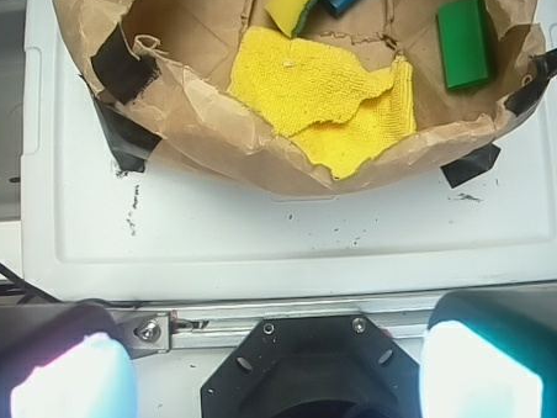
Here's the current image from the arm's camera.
What's the range from the camera to the white lid seen at (317, 231)?
29.0 cm

I want to know how far pixel (537, 65) is from the camera.
16.7 cm

I want to know how far pixel (195, 258) is from the camera.
28.9 cm

Pixel (136, 234) is how far from the camera?
29.0 cm

What's the range from the camera to pixel (355, 24)?
29.6 cm

Using depth, how far is the white lid seen at (317, 231) from pixel (195, 258)?
8.9 cm

